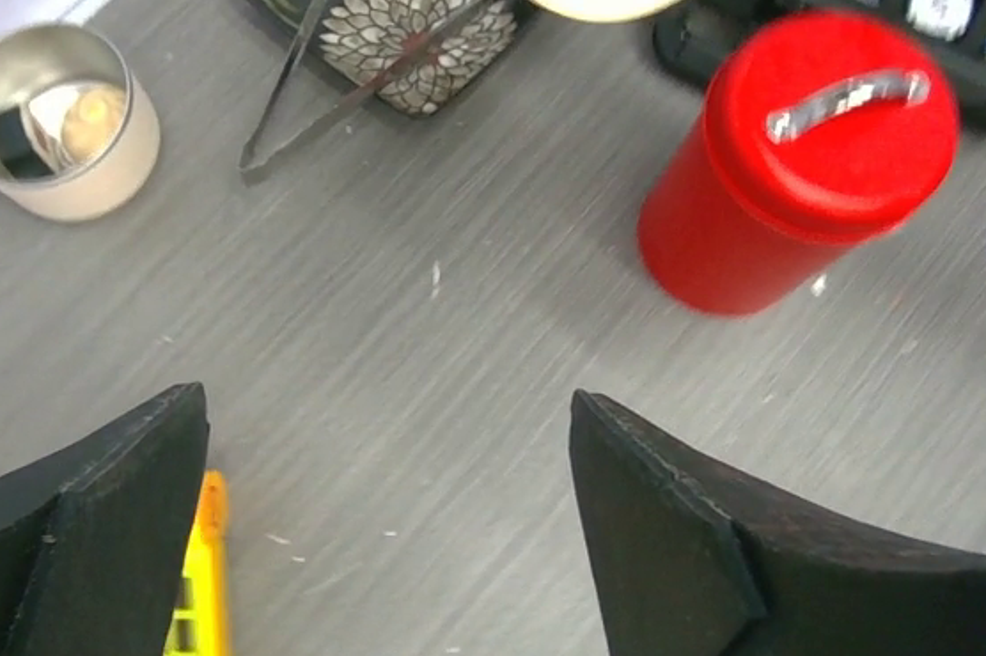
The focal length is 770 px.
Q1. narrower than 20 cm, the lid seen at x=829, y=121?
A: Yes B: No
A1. A

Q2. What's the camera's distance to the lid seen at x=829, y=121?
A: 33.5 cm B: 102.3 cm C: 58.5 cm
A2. A

